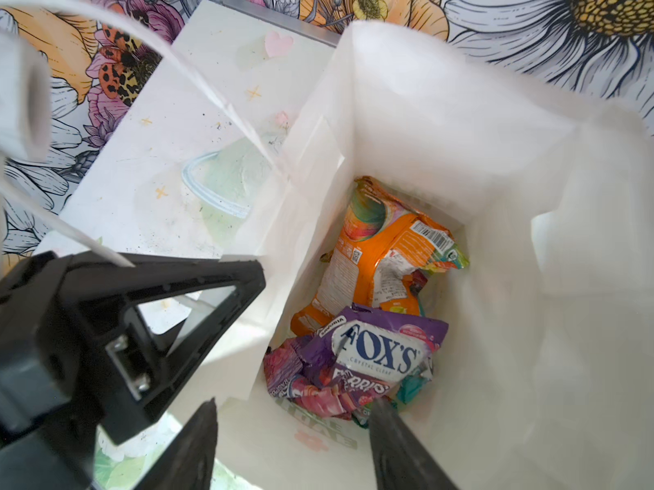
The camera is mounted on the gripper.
the orange packet @ (376,262) separation from fingertips:
17 centimetres.
the purple packet @ (380,352) side relative to gripper (left/right):
Right.
forward distance from fingertips along the approach axis to the purple packet @ (380,352):
9 centimetres.
